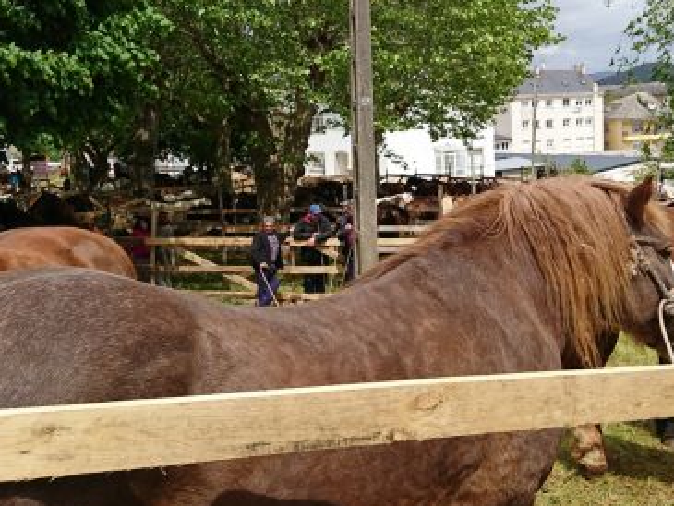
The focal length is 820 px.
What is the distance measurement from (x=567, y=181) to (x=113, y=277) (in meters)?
2.10

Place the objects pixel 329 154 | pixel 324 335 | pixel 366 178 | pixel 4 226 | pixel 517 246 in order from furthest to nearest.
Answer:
pixel 329 154 > pixel 4 226 > pixel 366 178 > pixel 517 246 > pixel 324 335

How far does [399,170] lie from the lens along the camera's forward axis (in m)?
57.7

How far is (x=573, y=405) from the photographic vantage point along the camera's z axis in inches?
85.2

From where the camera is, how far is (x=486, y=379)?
2.04m

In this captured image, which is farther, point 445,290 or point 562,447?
point 562,447

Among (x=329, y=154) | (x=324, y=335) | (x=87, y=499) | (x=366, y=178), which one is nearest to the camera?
(x=87, y=499)

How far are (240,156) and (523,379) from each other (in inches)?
1258

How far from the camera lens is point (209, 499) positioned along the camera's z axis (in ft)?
7.44

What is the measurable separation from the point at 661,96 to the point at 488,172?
47.1 meters

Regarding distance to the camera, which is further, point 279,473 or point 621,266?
point 621,266

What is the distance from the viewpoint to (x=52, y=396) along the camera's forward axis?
81.4 inches

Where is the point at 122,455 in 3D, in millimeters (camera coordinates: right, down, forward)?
(-415, 392, 1701)

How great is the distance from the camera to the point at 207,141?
3097cm

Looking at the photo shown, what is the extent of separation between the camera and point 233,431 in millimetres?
1763

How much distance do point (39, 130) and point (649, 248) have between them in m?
11.8

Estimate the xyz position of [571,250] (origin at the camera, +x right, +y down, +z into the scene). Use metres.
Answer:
(1.00, -0.01, 3.41)

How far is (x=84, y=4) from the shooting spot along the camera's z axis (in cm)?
1293

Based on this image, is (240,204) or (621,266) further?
(240,204)

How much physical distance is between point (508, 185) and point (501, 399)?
1.61m

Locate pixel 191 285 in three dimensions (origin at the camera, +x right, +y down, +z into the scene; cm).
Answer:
(-296, 62, 1735)

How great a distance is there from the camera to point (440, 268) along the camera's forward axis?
320 centimetres

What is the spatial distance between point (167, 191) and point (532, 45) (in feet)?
46.2
